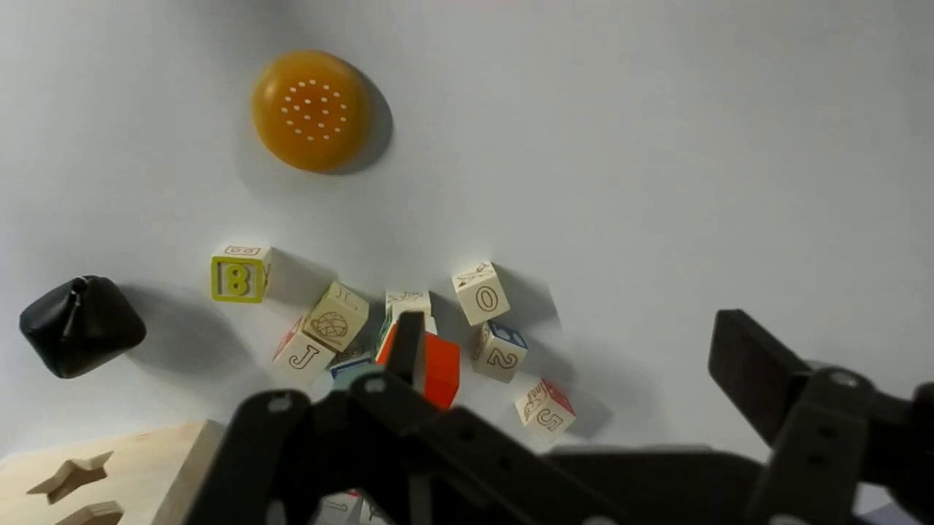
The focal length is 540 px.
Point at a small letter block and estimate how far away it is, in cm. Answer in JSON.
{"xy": [546, 413], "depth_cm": 40.6}
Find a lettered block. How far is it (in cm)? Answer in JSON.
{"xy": [481, 296], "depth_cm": 37.0}
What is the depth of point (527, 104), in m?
0.358
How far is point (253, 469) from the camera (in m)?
0.090
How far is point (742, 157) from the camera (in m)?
0.391
